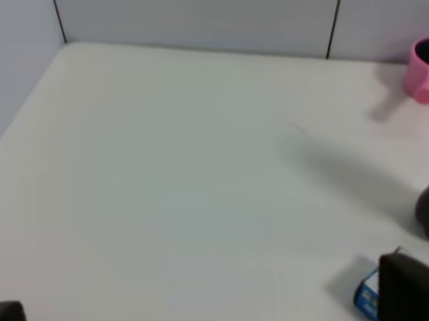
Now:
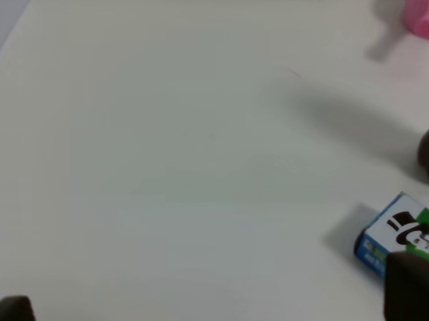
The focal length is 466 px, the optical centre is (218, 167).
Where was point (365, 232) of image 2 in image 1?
[364, 282]
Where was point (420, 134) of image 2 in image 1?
[418, 192]
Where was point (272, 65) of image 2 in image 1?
[280, 121]
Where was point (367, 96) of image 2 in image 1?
[369, 154]
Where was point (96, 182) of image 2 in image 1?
[112, 222]
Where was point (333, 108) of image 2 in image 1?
[337, 164]
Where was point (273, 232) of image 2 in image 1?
[277, 279]
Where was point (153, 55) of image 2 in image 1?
[171, 107]
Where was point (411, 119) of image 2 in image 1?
[410, 178]
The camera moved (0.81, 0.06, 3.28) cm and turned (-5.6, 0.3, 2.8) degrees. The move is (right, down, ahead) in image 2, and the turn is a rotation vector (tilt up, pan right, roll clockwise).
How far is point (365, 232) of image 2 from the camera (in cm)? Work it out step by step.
Same point in image 1: (364, 282)
Lens distortion: small
Without the rotation = (364, 282) rotated by (5.6, -0.3, -2.8) degrees = (363, 228)
Parallax in y = 228 - 232 = -4 px, too small to triangulate
Depth ≈ 37.2 cm
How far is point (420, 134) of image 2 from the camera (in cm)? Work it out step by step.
Same point in image 1: (418, 192)
Lens distortion: small
Without the rotation = (418, 192) rotated by (5.6, -0.3, -2.8) degrees = (415, 137)
Parallax in x = 415 - 420 = -5 px, too small to triangulate
Depth ≈ 49.3 cm
